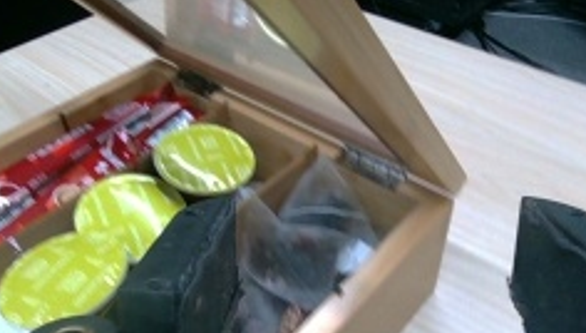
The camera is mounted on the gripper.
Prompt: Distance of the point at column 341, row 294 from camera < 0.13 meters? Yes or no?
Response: no

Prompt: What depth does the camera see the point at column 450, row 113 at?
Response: 44.4 centimeters or so.

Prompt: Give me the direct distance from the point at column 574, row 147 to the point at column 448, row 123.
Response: Estimated: 9.9 centimeters.

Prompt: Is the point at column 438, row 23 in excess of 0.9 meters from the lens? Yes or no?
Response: yes

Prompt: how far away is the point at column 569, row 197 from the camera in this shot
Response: Roughly 36.3 centimeters.

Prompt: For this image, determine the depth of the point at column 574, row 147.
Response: Depth: 40.4 centimeters.

